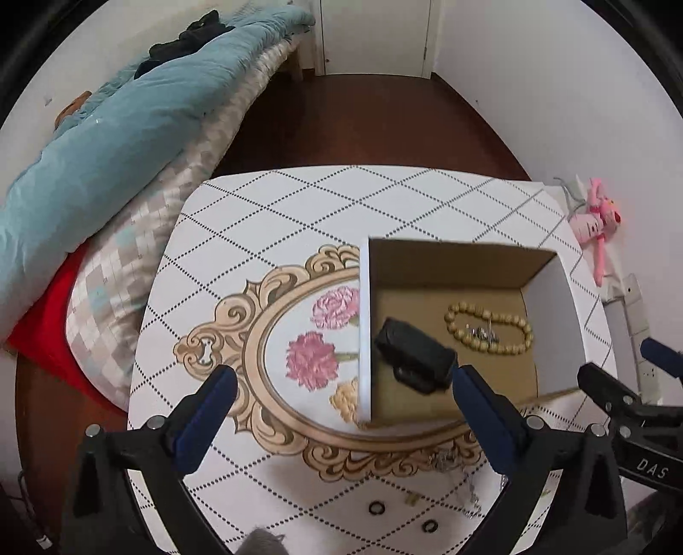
**Question:** The surface at (445,142) — depth?
A. 1097 mm B. 2273 mm
**Answer:** A

**Question:** Which one is more distant from the lens: the surface at (511,102) or the surface at (173,176)?
A. the surface at (511,102) B. the surface at (173,176)
**Answer:** A

**Question:** Tell me the distance from the viewpoint to the surface at (244,253).
A. 177 mm B. 259 mm
**Answer:** B

